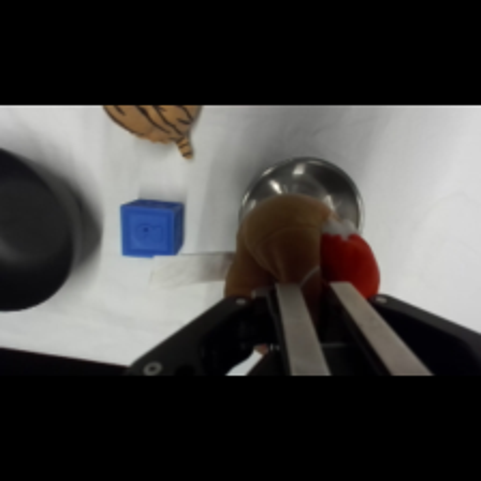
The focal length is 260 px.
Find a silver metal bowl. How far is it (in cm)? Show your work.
Pixel: (303, 183)
Edge pixels: (247, 189), (358, 195)
Span in the image = sqrt((358 - 247)^2 + (195 - 189)^2) = 111 px
True span ≈ 12.4 cm
Depth = focal length * true span / span in the image = 260 * 12.4 / 111 = 29.0 cm
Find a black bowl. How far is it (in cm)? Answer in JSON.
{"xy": [37, 245], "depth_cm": 31.8}
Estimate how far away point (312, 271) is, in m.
0.12
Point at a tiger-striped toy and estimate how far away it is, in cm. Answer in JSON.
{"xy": [157, 121], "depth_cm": 23.3}
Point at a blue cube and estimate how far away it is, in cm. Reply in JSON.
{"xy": [151, 228], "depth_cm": 27.0}
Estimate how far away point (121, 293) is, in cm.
34.1
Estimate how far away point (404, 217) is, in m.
0.32
